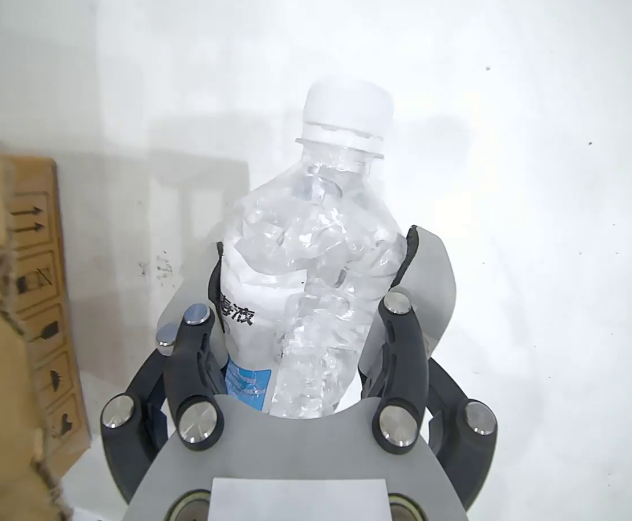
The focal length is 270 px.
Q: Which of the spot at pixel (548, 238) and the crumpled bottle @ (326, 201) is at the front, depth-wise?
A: The crumpled bottle @ (326, 201)
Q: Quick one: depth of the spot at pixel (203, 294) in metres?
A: 0.086m
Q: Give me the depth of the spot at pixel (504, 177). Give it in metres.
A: 0.136m
